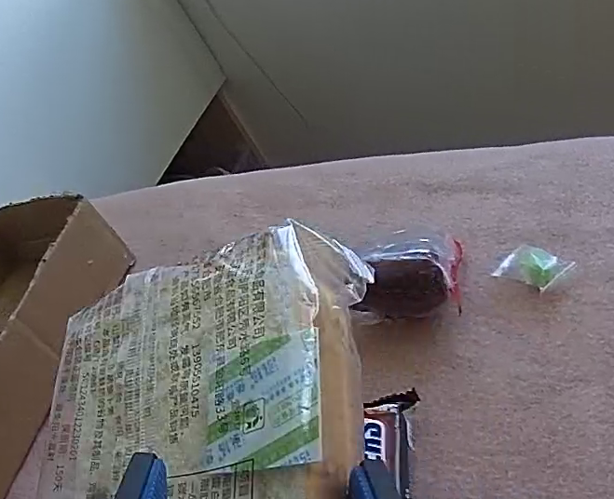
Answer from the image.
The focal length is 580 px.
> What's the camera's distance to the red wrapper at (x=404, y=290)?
0.258 meters
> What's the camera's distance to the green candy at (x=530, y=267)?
0.253 meters
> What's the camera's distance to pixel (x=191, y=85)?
0.815 meters
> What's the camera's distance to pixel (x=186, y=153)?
0.929 meters
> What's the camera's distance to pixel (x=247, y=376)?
0.124 meters
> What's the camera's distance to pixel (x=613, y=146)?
0.291 meters
